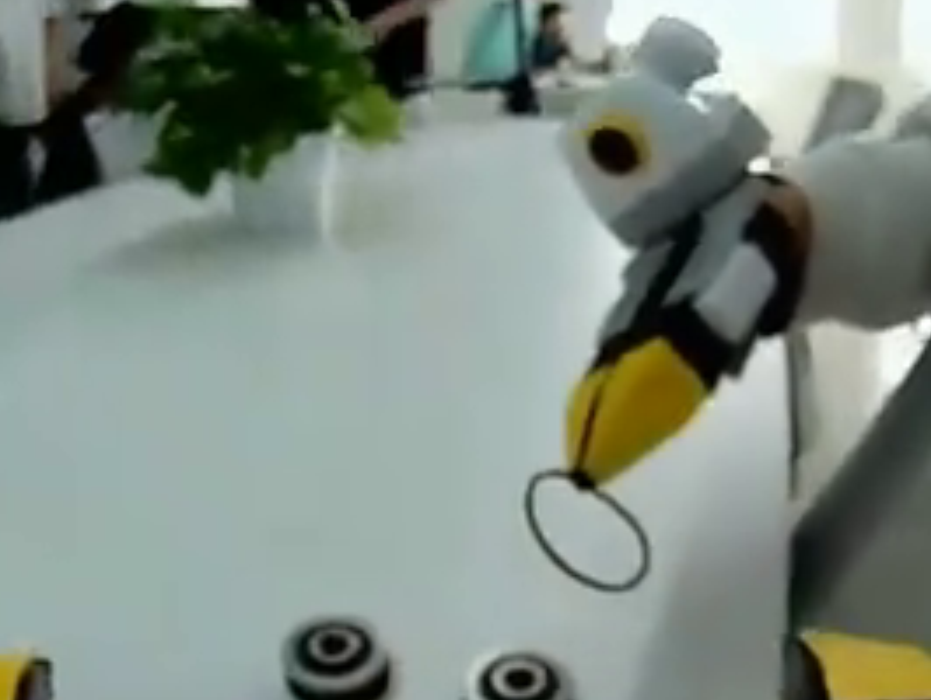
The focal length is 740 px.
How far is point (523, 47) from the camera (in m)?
2.095
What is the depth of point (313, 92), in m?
0.826
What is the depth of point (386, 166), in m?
1.355
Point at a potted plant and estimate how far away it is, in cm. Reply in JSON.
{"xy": [250, 96], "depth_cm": 82.0}
